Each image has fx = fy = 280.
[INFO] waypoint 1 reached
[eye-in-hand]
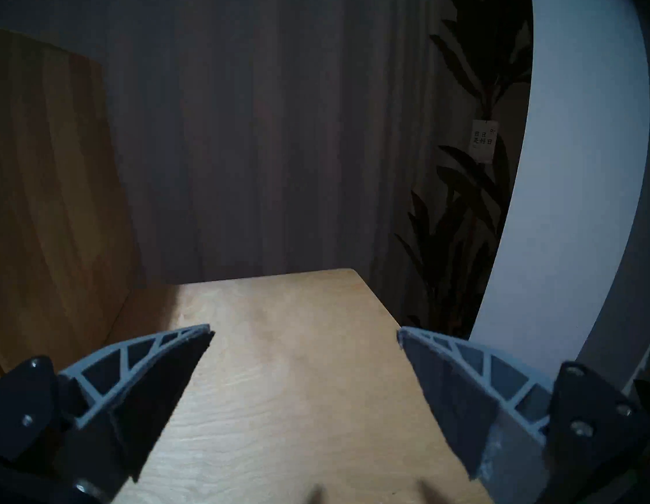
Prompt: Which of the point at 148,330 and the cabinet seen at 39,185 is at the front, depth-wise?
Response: cabinet seen at 39,185

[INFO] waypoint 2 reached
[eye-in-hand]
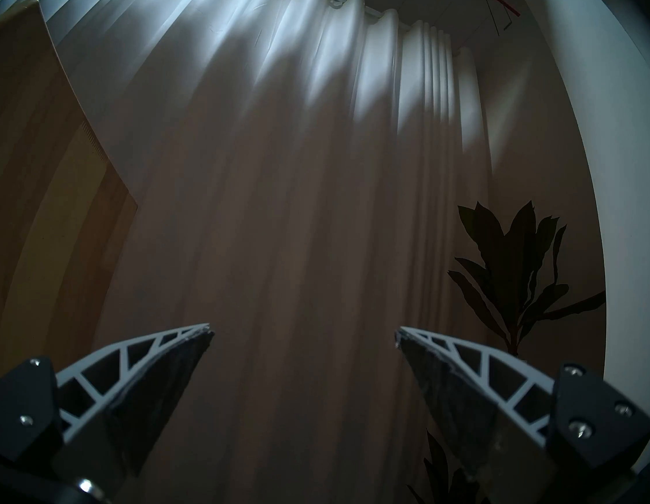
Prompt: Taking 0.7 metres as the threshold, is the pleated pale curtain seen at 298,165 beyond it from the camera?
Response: yep

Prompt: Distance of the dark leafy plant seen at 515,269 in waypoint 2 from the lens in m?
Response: 0.794

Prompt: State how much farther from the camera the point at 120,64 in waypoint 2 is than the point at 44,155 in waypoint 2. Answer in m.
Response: 0.756

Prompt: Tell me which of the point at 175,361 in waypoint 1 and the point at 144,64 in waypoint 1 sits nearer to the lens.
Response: point at 175,361 in waypoint 1

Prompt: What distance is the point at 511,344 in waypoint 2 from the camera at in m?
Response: 0.807

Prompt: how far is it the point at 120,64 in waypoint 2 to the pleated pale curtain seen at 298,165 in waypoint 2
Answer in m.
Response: 0.815

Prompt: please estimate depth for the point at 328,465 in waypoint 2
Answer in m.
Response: 0.798

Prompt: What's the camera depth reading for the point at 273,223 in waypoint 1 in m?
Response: 1.082

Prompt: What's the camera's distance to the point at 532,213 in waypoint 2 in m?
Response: 0.835

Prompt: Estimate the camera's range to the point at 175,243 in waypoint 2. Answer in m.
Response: 0.851

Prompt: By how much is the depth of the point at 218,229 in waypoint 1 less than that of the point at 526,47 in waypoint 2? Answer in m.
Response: 0.364

